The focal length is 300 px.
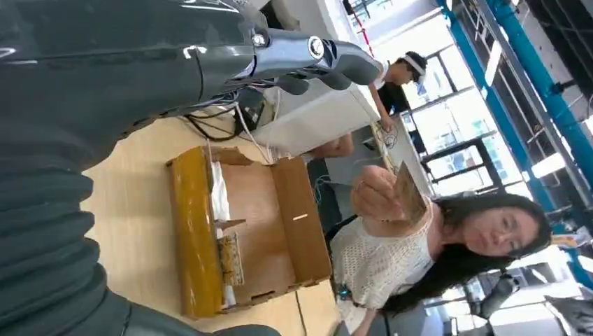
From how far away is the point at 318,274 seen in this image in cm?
45.7

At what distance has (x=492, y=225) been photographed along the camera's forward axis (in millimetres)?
852

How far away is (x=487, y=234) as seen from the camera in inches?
33.72

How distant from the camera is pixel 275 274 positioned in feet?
1.492

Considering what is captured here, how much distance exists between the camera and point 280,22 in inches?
28.42

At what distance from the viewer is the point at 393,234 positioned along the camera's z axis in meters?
0.900

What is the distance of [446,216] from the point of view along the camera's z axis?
0.955 meters

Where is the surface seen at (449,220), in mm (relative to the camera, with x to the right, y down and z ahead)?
(466, 160, 942)

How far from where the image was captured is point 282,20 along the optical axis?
725 millimetres

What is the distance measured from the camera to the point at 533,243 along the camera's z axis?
0.825 metres

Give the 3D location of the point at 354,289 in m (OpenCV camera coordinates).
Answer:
(0.160, 0.361, 0.901)
